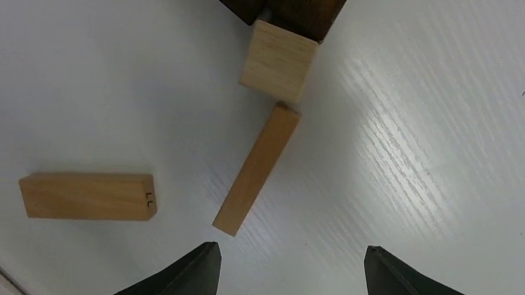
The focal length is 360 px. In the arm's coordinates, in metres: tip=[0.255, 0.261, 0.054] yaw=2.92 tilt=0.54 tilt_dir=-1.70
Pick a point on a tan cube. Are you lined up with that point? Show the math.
Tan cube: pixel (280, 58)
Where the gripper would land: (297, 200)
Offset right in the image ~ -0.006 m
Offset up in the image ~ 0.078 m
Image right, in the arm's axes = (cos(yaw), sin(yaw)) = (cos(2.92), sin(2.92)) = (-0.976, 0.220)
Image up, in the arm's axes = (-sin(yaw), cos(yaw)) = (-0.220, -0.976)
Move = offset right * image right + offset up * image up = -0.006 * (-0.976, 0.220) + 0.078 * (-0.220, -0.976) = (-0.011, -0.077) m
Goal = tip + move = (0.255, 0.261) + (-0.011, -0.077) = (0.244, 0.184) m
Length of the move = sqrt((-0.011)**2 + (-0.077)**2) = 0.078 m
Lined up (within 0.02 m)? 0.078 >= 0.02, so no
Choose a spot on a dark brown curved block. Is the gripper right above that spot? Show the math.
Dark brown curved block: pixel (306, 4)
Where the gripper would land: (297, 200)
Offset right in the image ~ 0.005 m
Offset up in the image ~ 0.100 m
Image right, in the arm's axes = (cos(yaw), sin(yaw)) = (cos(2.92), sin(2.92)) = (-0.976, 0.220)
Image up, in the arm's axes = (-sin(yaw), cos(yaw)) = (-0.220, -0.976)
Move = offset right * image right + offset up * image up = 0.005 * (-0.976, 0.220) + 0.100 * (-0.220, -0.976) = (-0.027, -0.097) m
Goal = tip + move = (0.255, 0.261) + (-0.027, -0.097) = (0.228, 0.164) m
Length of the move = sqrt((-0.027)**2 + (-0.097)**2) = 0.101 m
Lined up (within 0.02 m)? 0.101 >= 0.02, so no
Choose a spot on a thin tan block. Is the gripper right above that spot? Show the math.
Thin tan block: pixel (53, 196)
Where the gripper would land: (297, 200)
Offset right in the image ~ -0.141 m
Offset up in the image ~ 0.004 m
Image right, in the arm's axes = (cos(yaw), sin(yaw)) = (cos(2.92), sin(2.92)) = (-0.976, 0.220)
Image up, in the arm's axes = (-sin(yaw), cos(yaw)) = (-0.220, -0.976)
Move = offset right * image right + offset up * image up = -0.141 * (-0.976, 0.220) + 0.004 * (-0.220, -0.976) = (0.137, -0.035) m
Goal = tip + move = (0.255, 0.261) + (0.137, -0.035) = (0.392, 0.226) m
Length of the move = sqrt(0.137**2 + (-0.035)**2) = 0.141 m
Lined up (within 0.02 m)? 0.141 >= 0.02, so no
